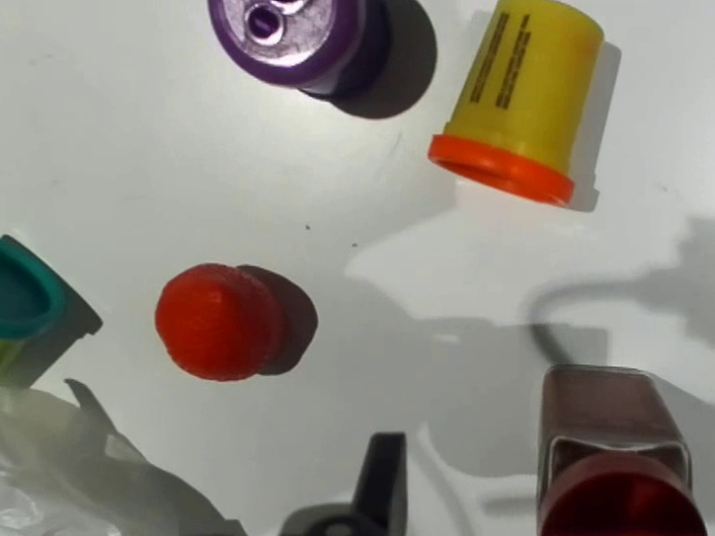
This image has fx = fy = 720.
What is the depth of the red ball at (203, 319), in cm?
25.5
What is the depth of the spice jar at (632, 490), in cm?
19.9
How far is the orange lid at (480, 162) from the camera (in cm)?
23.5
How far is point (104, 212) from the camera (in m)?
0.292
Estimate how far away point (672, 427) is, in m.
0.224
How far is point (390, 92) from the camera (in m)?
0.269
